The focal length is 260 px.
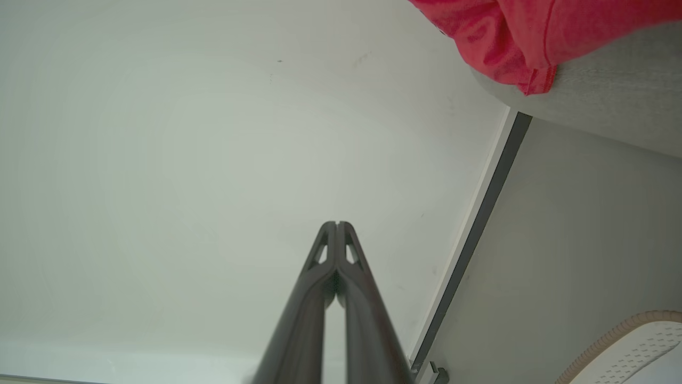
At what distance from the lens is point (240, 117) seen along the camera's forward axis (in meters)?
0.568

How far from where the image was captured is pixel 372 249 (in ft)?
2.515

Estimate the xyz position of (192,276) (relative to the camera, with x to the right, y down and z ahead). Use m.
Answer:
(-0.441, 0.191, 0.778)

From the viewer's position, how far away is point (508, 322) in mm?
638

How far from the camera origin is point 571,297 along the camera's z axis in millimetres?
485

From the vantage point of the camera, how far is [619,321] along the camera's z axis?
1.297 ft

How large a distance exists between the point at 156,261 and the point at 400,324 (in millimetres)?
821

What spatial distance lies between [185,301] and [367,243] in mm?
608

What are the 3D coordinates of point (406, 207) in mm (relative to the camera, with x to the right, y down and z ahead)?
(182, -15, 702)

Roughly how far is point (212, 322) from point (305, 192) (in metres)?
0.589

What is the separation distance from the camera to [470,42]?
0.241m

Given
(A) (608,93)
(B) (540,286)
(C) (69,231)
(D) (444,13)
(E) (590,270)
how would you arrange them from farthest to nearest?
(C) (69,231)
(B) (540,286)
(E) (590,270)
(D) (444,13)
(A) (608,93)

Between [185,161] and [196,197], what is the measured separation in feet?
0.303

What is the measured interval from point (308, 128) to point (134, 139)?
15.41 inches

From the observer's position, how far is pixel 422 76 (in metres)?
0.548

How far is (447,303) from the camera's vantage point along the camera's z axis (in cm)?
88.8

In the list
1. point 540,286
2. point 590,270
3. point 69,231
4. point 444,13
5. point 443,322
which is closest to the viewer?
point 444,13

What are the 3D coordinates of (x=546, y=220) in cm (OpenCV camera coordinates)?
(45.3, 1.6, 55.3)

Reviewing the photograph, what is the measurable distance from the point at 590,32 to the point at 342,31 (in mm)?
480

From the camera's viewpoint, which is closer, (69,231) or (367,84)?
(367,84)

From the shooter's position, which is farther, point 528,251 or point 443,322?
point 443,322

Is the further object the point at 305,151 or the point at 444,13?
the point at 305,151

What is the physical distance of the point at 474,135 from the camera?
61.6cm
